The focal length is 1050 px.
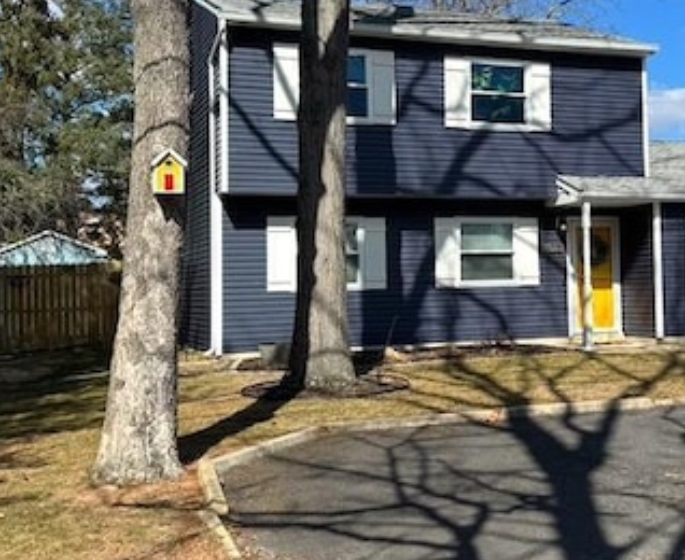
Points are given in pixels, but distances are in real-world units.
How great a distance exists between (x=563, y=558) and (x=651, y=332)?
1330cm

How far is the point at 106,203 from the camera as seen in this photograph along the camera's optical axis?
33.8m

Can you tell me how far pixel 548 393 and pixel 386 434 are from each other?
259cm

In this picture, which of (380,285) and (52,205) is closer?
(380,285)

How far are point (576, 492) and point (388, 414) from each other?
11.1 feet

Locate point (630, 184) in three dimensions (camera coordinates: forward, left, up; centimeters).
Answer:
(1864, -524, 175)

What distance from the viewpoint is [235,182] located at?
17022 mm

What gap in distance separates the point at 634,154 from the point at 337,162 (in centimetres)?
890

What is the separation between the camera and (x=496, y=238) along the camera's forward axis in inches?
737

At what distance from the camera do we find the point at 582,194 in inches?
687

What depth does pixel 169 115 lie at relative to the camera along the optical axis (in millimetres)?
8098

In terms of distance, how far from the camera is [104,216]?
114 ft

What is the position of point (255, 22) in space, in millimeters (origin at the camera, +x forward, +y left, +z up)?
(16856, 1394, 4153)

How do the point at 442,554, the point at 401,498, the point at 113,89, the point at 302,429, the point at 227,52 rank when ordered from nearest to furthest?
1. the point at 442,554
2. the point at 401,498
3. the point at 302,429
4. the point at 227,52
5. the point at 113,89

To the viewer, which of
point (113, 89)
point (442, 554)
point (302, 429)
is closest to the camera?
point (442, 554)

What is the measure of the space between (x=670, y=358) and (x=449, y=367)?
10.4 ft

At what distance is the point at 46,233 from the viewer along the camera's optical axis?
108ft

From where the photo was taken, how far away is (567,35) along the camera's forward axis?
19.4 meters

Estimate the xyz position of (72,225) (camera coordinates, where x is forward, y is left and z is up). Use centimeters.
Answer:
(3566, 895, 186)

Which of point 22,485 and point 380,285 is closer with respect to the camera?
point 22,485

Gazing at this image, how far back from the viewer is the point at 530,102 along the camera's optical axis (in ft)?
61.6

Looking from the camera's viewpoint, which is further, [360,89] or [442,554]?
[360,89]

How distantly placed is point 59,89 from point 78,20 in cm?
226
